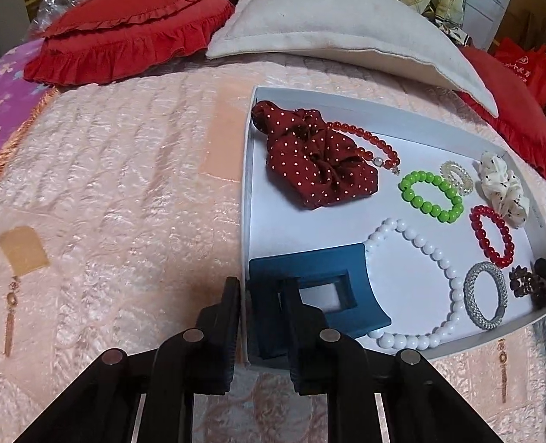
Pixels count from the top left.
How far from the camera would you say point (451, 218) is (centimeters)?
18.8

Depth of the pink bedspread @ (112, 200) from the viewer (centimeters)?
16.4

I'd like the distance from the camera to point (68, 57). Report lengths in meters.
0.209

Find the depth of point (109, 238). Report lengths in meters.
0.149

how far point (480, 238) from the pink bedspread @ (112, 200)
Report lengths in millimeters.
303

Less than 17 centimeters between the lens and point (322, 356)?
Yes

